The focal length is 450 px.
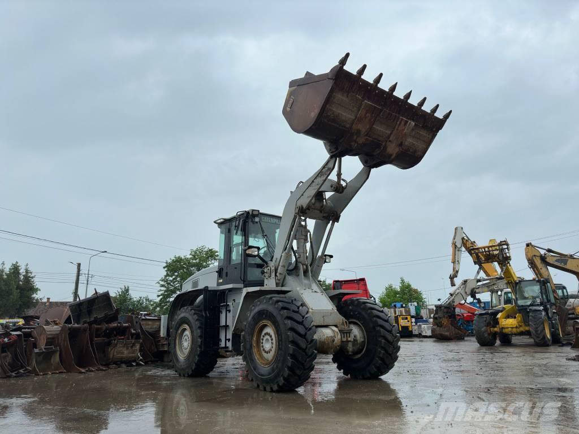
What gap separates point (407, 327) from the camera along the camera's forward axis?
26.4m

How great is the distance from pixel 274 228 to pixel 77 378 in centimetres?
516

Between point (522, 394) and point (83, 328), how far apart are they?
943 centimetres

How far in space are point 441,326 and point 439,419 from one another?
19.1 m

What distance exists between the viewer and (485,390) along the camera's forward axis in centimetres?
643

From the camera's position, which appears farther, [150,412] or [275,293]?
[275,293]

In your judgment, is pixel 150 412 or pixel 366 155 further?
pixel 366 155

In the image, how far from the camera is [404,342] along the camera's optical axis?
2180 centimetres

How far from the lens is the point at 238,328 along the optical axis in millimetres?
8141

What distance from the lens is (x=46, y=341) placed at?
10359 millimetres

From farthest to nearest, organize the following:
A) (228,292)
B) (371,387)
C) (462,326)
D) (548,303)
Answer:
(462,326), (548,303), (228,292), (371,387)

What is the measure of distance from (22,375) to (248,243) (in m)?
5.94

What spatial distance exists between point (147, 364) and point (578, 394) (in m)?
10.1

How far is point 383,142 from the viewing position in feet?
24.5

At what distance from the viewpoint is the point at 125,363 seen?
38.1 ft

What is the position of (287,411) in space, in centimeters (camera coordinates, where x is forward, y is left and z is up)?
(534, 2, -232)

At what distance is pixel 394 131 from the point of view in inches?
295

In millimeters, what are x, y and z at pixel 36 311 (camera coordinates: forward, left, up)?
(52531, 29683, -11110)

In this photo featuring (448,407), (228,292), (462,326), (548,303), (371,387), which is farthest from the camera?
(462,326)

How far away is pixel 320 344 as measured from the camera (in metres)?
6.91

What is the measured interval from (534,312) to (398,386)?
11.1m

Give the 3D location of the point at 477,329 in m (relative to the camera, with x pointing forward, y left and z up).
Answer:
(17.36, -7.29, -4.35)
